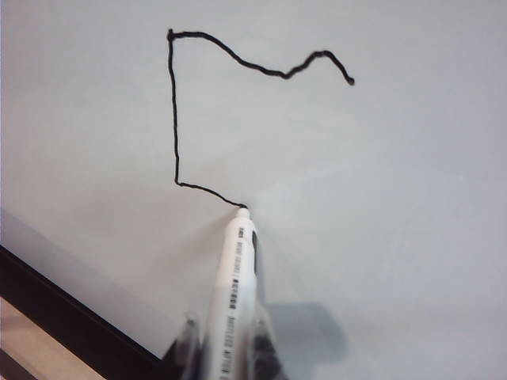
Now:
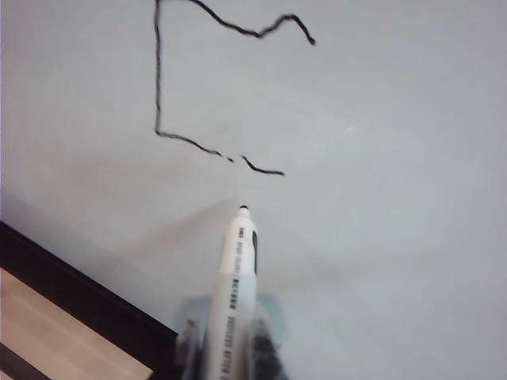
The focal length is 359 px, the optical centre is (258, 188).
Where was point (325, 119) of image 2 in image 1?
[369, 170]
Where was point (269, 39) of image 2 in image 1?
[298, 78]
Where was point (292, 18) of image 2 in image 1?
[326, 55]
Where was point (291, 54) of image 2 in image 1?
[324, 95]
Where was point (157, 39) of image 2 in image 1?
[172, 84]
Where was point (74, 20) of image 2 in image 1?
[85, 65]
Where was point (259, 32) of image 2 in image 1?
[286, 71]
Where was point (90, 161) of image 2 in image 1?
[109, 209]
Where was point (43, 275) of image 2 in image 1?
[67, 325]
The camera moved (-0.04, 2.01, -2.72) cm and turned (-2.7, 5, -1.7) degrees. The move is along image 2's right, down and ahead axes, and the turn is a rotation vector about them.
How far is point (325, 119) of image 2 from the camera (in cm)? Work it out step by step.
Same point in image 1: (369, 170)
Lens distortion: small
Without the rotation = (369, 170) rotated by (2.7, -5, 1.7) degrees = (337, 156)
Disparity in y = 156 - 119 = 37 px
Pixels from centre = 156 - 188 = -32 px
Depth = (focal length × move down - pixels from centre × move ahead) / disparity = (359 × 2.01 - (-32) × (-2.72)) / 37 = (721.59 - 87.04) / 37 = 634.55 / 37 = 17.1 cm
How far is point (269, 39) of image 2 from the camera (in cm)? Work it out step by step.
Same point in image 1: (298, 78)
Lens distortion: small
Without the rotation = (298, 78) rotated by (2.7, -5, 1.7) degrees = (270, 61)
Disparity in y = 61 - 39 = 22 px
Pixels from centre = 61 - 188 = -127 px
Depth = (focal length × move down - pixels from centre × move ahead) / disparity = (359 × 2.01 - (-127) × (-2.72)) / 22 = (721.59 - 345.44) / 22 = 376.15 / 22 = 17.1 cm
